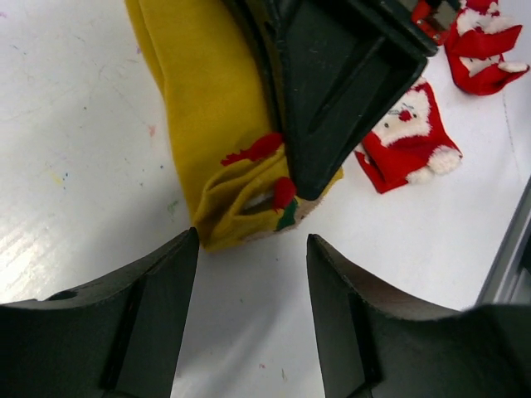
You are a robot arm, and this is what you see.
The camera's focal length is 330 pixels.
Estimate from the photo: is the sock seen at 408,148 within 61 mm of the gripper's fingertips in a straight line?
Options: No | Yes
No
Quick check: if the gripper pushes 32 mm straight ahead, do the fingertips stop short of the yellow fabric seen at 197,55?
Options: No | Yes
Yes
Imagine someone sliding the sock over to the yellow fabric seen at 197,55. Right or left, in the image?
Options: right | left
left
